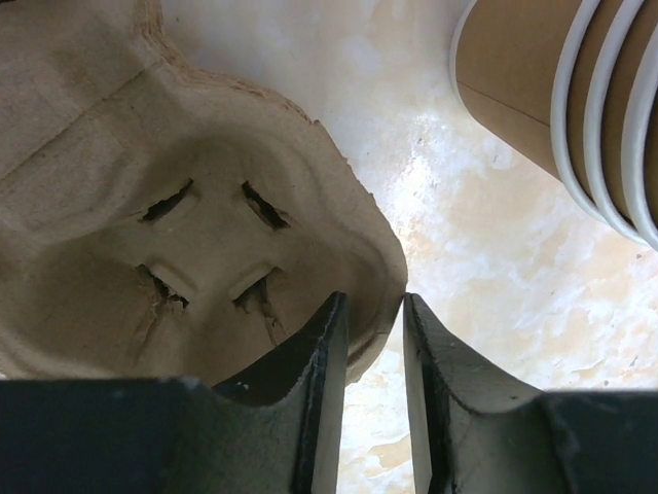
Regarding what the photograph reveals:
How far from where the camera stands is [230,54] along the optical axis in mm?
169

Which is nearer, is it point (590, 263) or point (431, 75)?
point (431, 75)

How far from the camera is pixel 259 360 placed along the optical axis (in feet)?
0.302

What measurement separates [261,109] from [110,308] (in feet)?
0.267

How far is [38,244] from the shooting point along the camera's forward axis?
0.115 metres

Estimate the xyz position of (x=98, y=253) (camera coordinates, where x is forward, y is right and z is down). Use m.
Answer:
(0.146, -0.072, 0.002)

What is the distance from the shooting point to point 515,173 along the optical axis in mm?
216

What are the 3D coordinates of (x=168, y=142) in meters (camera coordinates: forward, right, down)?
(0.113, -0.039, -0.025)

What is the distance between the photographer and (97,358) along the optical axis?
0.437 feet

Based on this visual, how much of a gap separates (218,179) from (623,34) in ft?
0.395

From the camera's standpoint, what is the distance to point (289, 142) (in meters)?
0.113

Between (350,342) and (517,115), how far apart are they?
0.091 m

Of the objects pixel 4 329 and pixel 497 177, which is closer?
pixel 4 329

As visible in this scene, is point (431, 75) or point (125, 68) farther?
point (431, 75)

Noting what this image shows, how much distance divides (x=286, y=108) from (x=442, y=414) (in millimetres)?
80

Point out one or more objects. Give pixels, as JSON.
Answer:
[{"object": "carrier", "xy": [137, 206]}]

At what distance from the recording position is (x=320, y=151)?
4.56 inches

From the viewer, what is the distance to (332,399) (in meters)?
0.102
